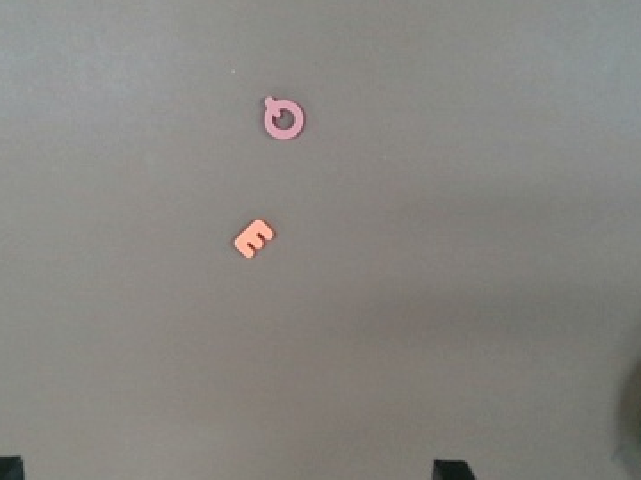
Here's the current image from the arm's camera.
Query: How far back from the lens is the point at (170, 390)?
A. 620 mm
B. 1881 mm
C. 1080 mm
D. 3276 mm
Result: A
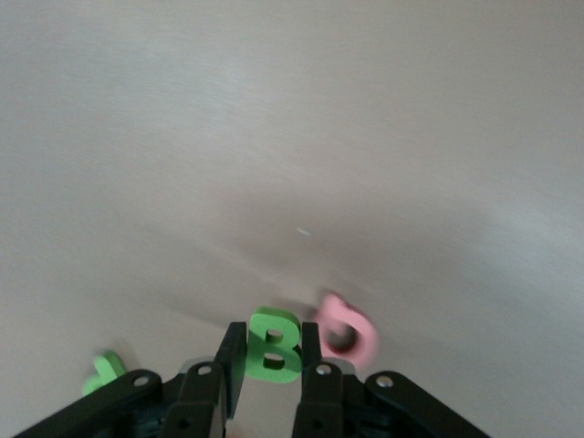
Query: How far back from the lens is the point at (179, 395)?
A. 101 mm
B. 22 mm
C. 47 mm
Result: A
